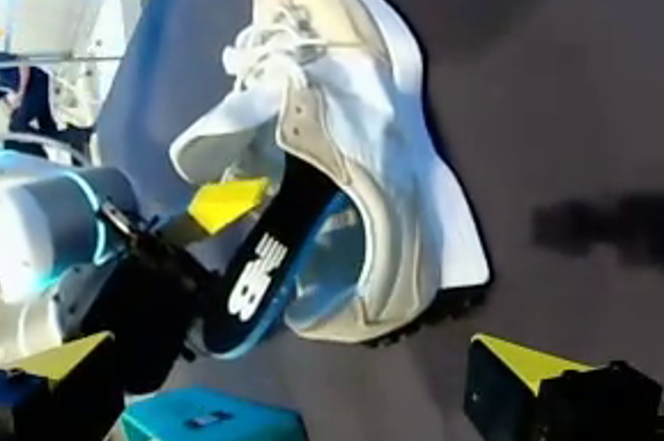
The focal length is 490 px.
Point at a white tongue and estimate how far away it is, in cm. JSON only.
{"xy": [224, 132], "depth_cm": 25.4}
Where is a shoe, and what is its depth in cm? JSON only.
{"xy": [322, 109], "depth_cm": 27.1}
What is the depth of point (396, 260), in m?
0.255
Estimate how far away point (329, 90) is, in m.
0.281
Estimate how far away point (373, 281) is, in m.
0.250
